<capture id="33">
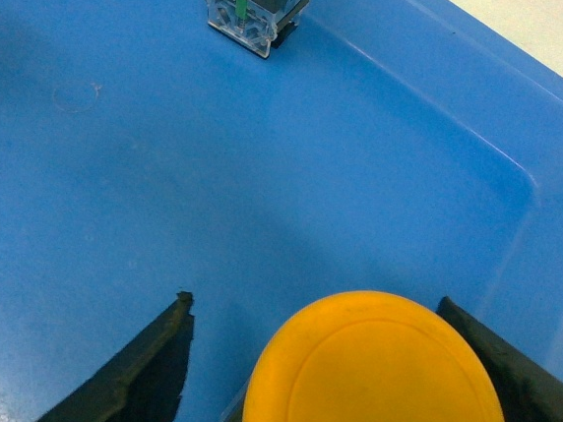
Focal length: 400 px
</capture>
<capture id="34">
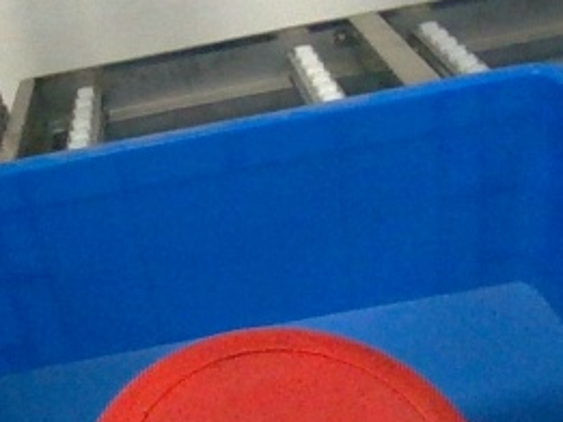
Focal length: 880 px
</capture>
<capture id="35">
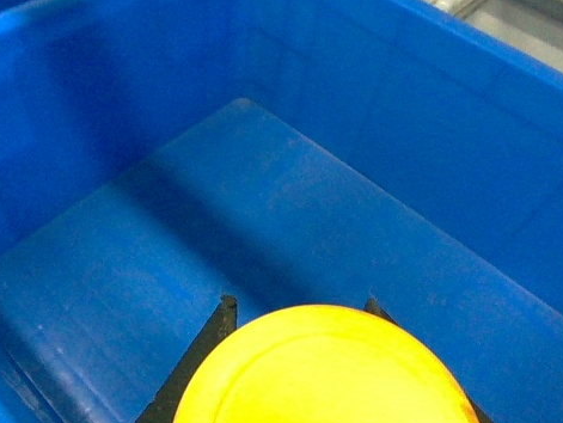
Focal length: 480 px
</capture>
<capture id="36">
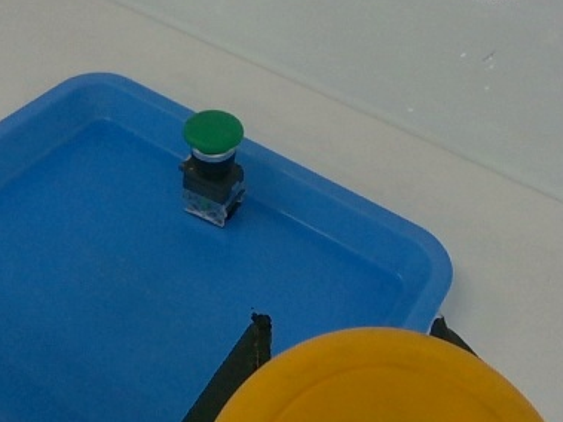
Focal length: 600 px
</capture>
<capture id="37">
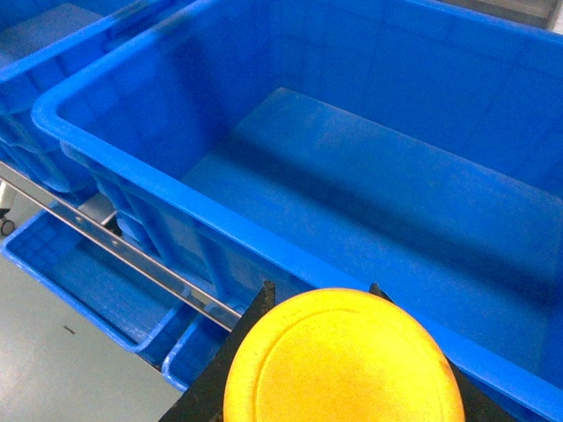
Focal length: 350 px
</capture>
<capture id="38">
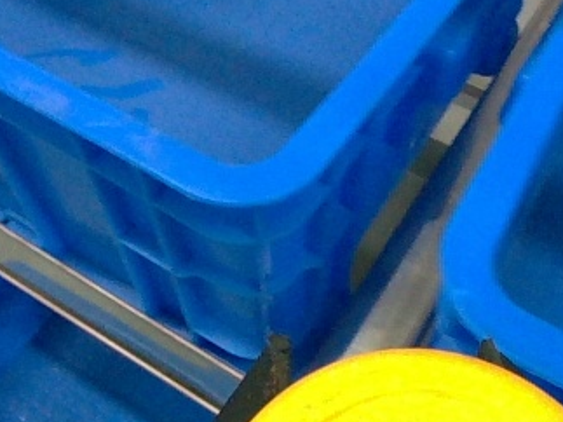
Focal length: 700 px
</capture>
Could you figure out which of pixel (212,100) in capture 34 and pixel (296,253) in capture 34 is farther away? The farther one is pixel (212,100) in capture 34.
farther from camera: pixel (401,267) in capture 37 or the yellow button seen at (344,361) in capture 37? Pixel (401,267) in capture 37 lies farther out.
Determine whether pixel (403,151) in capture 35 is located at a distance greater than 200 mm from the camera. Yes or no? yes
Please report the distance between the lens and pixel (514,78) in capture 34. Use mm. It's about 565 mm away.
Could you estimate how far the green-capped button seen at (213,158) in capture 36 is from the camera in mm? It's about 373 mm away.
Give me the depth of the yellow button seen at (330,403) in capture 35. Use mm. Its depth is about 63 mm.
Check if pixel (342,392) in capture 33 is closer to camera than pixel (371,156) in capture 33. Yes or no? yes
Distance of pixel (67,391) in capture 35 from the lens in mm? Depth: 296 mm.
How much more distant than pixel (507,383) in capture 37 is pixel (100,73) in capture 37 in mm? 117 mm behind.
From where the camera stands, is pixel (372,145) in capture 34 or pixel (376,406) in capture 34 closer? Closer: pixel (376,406) in capture 34
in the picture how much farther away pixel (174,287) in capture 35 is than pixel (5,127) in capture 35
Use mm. 70 mm more distance.
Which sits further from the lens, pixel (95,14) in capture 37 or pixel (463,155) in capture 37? Pixel (95,14) in capture 37 sits farther back.
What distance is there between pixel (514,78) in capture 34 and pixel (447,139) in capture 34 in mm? About 54 mm, straight-line.
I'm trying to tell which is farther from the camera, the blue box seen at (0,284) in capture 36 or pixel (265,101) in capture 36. That's pixel (265,101) in capture 36.
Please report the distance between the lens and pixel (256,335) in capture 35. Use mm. I'd say 68 mm.
